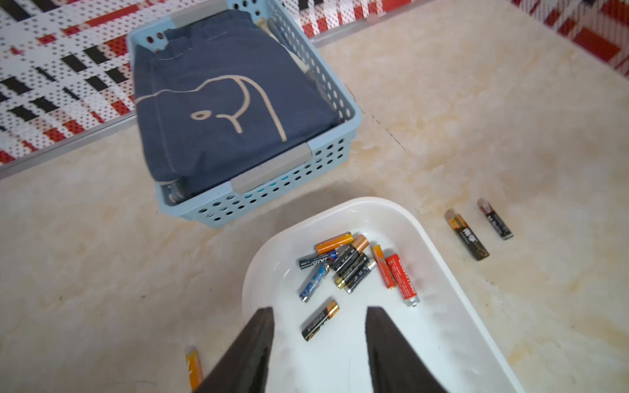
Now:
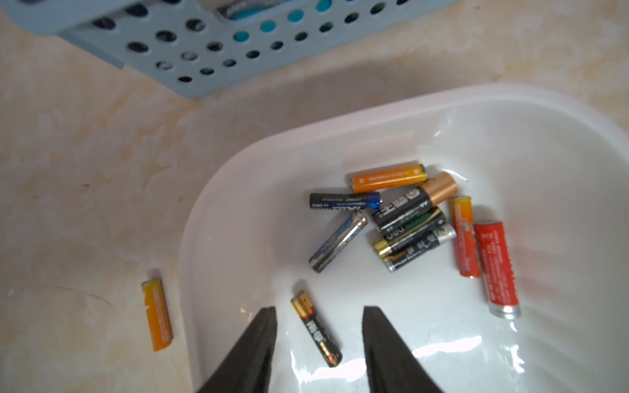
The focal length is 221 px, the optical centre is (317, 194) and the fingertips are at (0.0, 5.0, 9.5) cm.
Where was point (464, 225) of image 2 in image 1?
[380, 259]
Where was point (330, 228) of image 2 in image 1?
[310, 277]
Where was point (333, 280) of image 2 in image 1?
[317, 307]
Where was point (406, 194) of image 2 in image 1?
[345, 249]
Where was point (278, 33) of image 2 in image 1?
[265, 191]
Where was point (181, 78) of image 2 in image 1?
[215, 219]
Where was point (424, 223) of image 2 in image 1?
[358, 262]
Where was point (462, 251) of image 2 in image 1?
[383, 274]
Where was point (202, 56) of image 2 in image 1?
[229, 207]
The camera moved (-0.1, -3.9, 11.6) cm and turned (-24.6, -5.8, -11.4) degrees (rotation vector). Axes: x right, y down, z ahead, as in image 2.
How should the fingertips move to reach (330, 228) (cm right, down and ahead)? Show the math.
In image 1: (310, 277)
Lens distortion: small, but non-square pixels can throw off triangulation
Depth ≈ 14.3 cm
Right of the camera = (x - centre x) · depth / focal length = (330 - 317) · 14.3 / 221 = 0.8 cm
Down from the camera = (y - centre y) · depth / focal length = (228 - 194) · 14.3 / 221 = 2.2 cm
Offset = (right, down, depth) - fingertips = (0.8, 2.2, 14.3) - (0.0, 5.0, 9.5) = (0.8, -2.8, 4.8) cm
Between the fingers? no
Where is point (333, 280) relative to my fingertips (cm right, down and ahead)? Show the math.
In image 1: (317, 307)
Lens distortion: small, but non-square pixels can throw off triangulation
Depth ≈ 14.2 cm
Right of the camera ≈ 1.0 cm
Down from the camera ≈ 5.2 cm
Offset = (right, down, depth) - fingertips = (1.0, 5.2, 14.2) - (0.0, 5.0, 9.5) = (1.0, 0.2, 4.7) cm
Between the fingers? no
